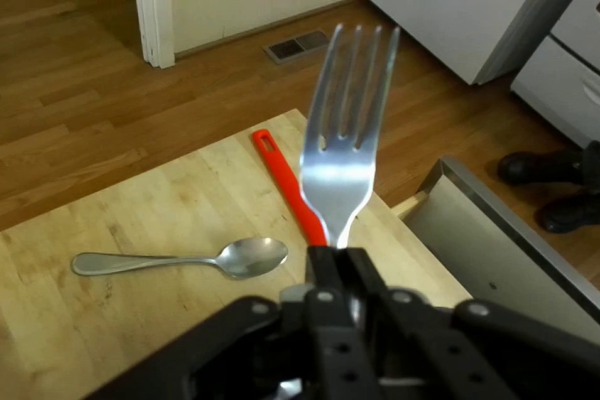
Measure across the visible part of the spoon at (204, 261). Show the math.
Actual size ≈ 19.1 cm
Edges: (76, 273), (287, 254)
Size in the image = √((287 − 76)² + (273 − 254)²) = 212 px
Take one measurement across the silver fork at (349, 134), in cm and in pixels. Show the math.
Actual size ≈ 2.7 cm
Edges: (306, 127), (377, 139)
Size in the image = √((377 − 306)² + (139 − 127)²) = 72 px
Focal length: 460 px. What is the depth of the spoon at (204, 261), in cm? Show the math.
Depth = focal length × actual size ÷ size in the image = 460 × 19.1 ÷ 212 = 41.4 cm
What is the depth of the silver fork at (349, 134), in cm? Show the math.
Depth = focal length × actual size ÷ size in the image = 460 × 2.7 ÷ 72 = 17.2 cm
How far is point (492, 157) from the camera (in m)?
1.821
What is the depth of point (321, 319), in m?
0.115
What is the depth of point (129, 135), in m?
1.694
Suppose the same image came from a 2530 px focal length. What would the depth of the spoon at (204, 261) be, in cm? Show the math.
Depth = focal length × actual size ÷ size in the image = 2530 × 19.1 ÷ 212 = 227.9 cm
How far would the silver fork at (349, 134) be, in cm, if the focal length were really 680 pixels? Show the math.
Depth = focal length × actual size ÷ size in the image = 680 × 2.7 ÷ 72 = 25.5 cm
